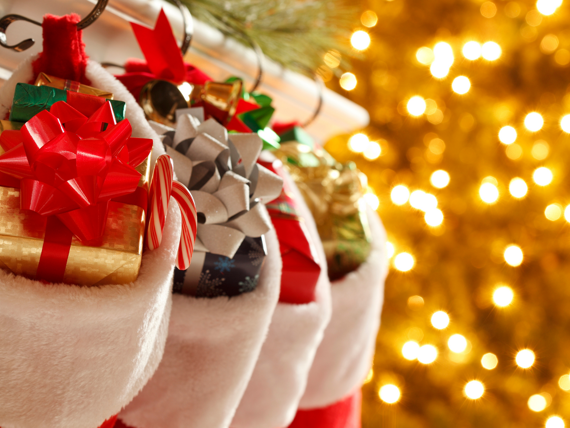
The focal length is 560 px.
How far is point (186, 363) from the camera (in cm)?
41.2
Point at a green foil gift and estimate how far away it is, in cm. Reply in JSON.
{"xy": [332, 203], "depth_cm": 55.9}
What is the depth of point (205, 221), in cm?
39.1
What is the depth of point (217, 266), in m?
0.401
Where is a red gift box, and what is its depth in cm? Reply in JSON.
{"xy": [292, 246], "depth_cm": 46.2}
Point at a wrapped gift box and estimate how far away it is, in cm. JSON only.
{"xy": [29, 228], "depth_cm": 30.5}
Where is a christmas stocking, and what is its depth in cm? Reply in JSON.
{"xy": [347, 342], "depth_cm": 57.2}
